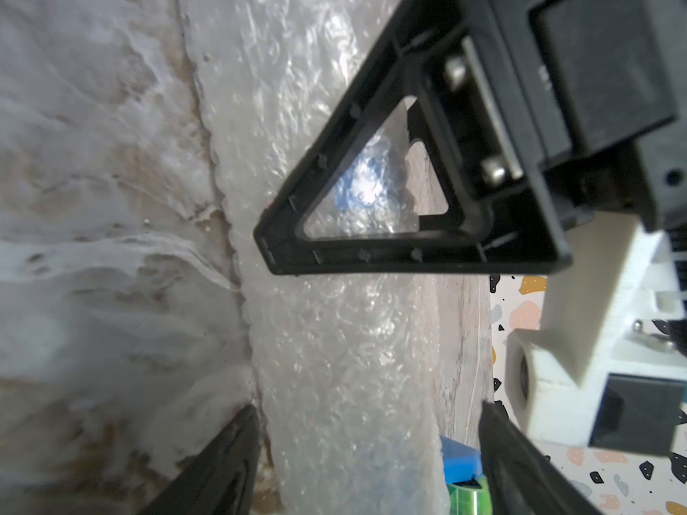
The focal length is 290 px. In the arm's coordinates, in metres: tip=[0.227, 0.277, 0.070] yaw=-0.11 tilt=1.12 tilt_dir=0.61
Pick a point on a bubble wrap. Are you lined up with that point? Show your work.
Bubble wrap: pixel (340, 355)
Going straight down, the gripper lands at: (354, 415)
Gap right in the picture ~ -0.006 m
Gap up in the picture ~ 0.018 m
Picture right, in the arm's axes = (cos(yaw), sin(yaw)) = (cos(-0.11), sin(-0.11)) = (0.994, -0.110)
Picture up, in the arm's axes = (-sin(yaw), cos(yaw)) = (0.110, 0.994)
Move = gap right * picture right + gap up * picture up = -0.006 * (0.994, -0.110) + 0.018 * (0.110, 0.994) = (-0.004, 0.019) m
New position = tip + move = (0.227, 0.277) + (-0.004, 0.019) = (0.223, 0.296) m
Distance to move = sqrt((-0.004)**2 + 0.019**2) = 0.019 m
Lined up (within 0.02 m)? 0.019 < 0.02, so yes
